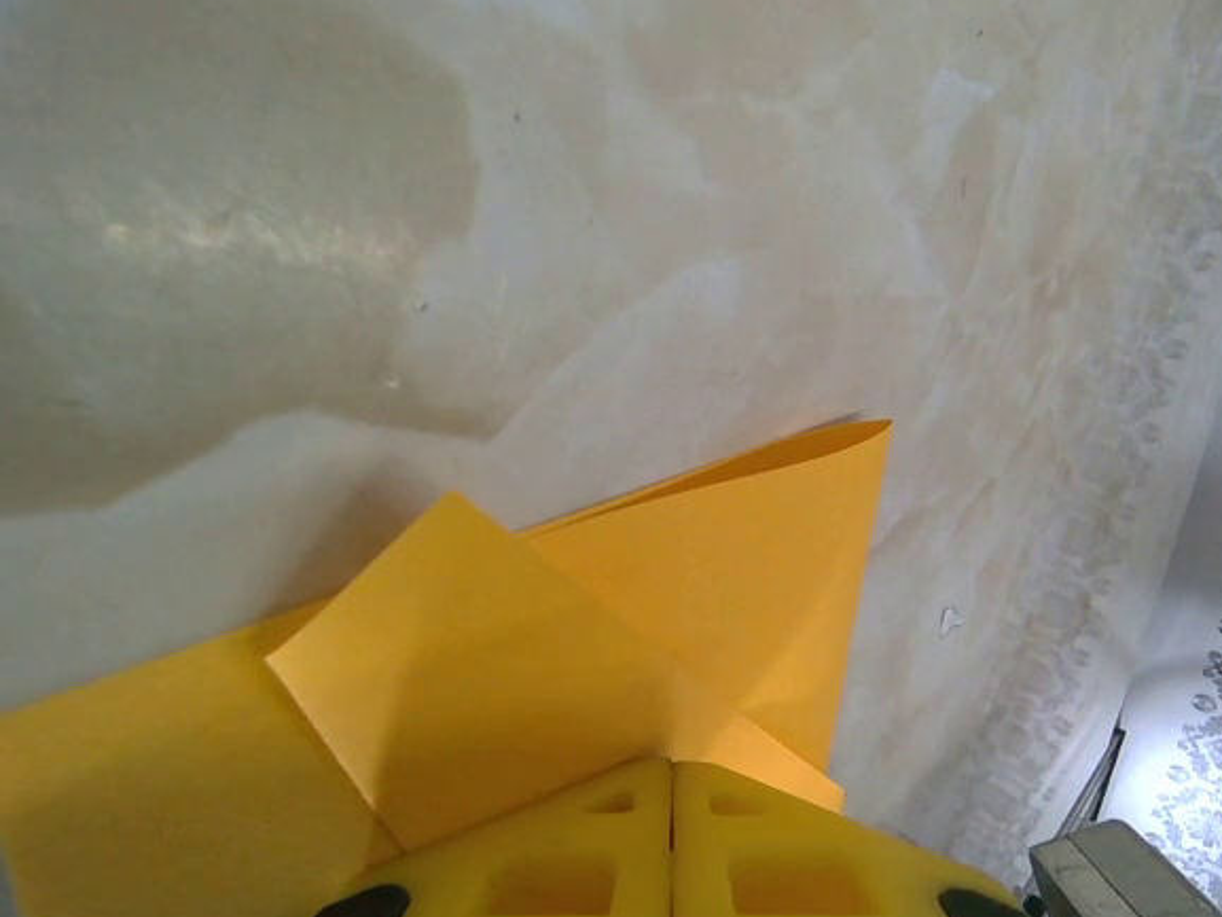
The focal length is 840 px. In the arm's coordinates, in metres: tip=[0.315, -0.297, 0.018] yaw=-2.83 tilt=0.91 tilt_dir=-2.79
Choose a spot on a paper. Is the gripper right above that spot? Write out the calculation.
Paper: at (636, 598)
Spot straight below the gripper: (642, 786)
Error right in the picture ≈ -0.002 m
Error up in the picture ≈ 0.027 m
Picture right, in the arm's axes = (cos(yaw), sin(yaw)) = (cos(-2.83), sin(-2.83)) = (-0.952, -0.307)
Picture up, in the arm's axes = (-sin(yaw), cos(yaw)) = (0.307, -0.952)
Move = error right * picture right + error up * picture up = -0.002 * (-0.952, -0.307) + 0.027 * (0.307, -0.952) = (0.010, -0.025) m
Goal = tip + move = (0.315, -0.297) + (0.010, -0.025) = (0.325, -0.322) m
Length of the move = sqrt(0.010^2 + (-0.025)^2) = 0.027 m
Lined up (within 0.02 m)? 0.027 >= 0.02, so no
